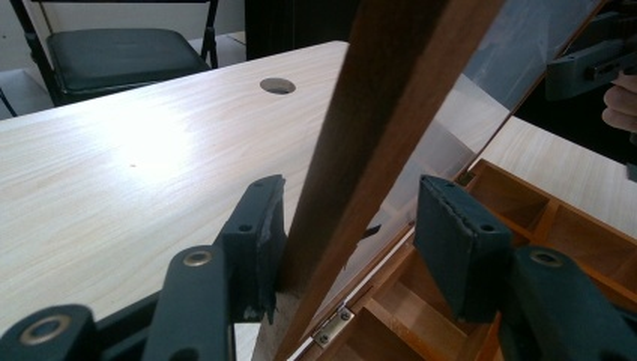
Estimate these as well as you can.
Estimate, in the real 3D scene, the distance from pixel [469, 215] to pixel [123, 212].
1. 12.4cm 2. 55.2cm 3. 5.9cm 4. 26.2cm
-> 4
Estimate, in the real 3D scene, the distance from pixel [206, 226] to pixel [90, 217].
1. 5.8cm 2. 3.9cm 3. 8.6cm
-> 3
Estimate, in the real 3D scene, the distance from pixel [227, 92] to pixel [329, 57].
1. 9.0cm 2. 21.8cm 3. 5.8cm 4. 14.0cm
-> 2
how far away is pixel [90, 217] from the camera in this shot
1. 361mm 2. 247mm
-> 2
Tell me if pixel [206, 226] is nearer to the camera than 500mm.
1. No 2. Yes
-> 2
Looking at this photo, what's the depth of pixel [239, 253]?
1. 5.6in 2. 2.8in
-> 2
